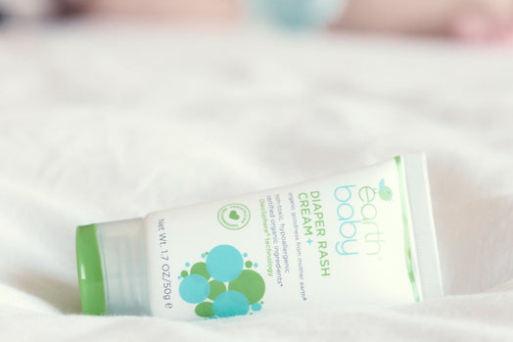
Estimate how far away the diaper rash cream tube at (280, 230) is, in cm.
39.0
